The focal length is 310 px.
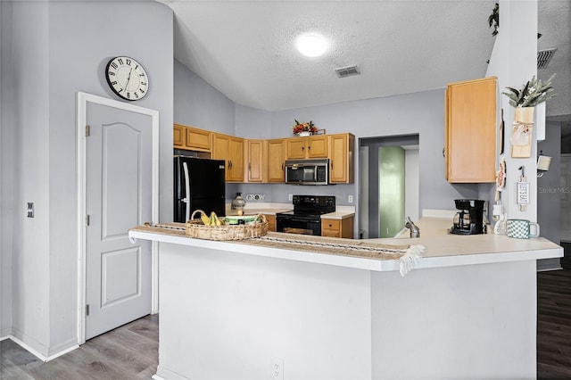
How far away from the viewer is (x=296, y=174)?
15.9ft

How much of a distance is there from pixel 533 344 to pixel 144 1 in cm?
400

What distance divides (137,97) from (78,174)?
2.91 feet

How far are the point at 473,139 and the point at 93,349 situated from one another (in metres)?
3.37

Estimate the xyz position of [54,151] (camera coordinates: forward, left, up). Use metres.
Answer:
(2.30, 1.74, 0.29)

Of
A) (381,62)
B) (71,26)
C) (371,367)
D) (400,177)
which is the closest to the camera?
(371,367)

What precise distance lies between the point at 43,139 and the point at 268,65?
267 centimetres

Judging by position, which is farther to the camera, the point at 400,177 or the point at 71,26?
the point at 400,177

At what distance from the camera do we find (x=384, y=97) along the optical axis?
4.59 meters

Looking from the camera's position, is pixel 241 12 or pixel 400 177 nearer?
pixel 241 12

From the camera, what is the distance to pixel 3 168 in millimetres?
2623

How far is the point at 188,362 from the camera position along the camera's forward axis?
1898mm

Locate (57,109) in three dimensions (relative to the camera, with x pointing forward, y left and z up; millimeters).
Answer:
(2314, 1727, 612)

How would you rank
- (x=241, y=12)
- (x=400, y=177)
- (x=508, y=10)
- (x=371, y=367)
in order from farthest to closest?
(x=400, y=177) → (x=241, y=12) → (x=508, y=10) → (x=371, y=367)

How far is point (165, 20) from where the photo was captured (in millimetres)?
3152

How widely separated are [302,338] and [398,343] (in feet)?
1.43

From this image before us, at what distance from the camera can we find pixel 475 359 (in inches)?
58.9

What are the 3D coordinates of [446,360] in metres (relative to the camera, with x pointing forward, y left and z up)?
(1.43, -0.75, -0.80)

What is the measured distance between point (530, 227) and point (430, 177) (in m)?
2.76

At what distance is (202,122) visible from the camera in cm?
465

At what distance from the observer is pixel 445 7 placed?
2.71 m

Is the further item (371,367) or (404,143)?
(404,143)

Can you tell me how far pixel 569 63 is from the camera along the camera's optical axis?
342 centimetres
